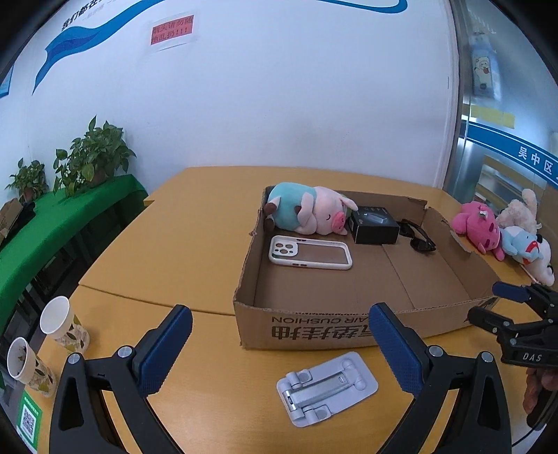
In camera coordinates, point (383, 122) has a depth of thirty-one inches.
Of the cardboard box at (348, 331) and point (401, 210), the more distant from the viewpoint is point (401, 210).
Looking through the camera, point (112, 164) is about twenty-nine inches away.
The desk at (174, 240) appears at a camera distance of seventeen inches.
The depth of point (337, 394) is seven inches.
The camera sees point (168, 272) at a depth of thirteen inches.
